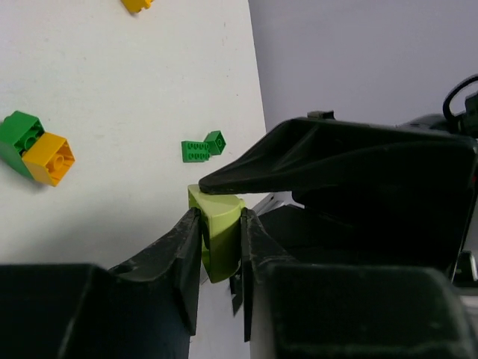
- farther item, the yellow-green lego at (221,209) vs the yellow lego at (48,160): The yellow lego
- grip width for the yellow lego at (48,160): 0.039 m
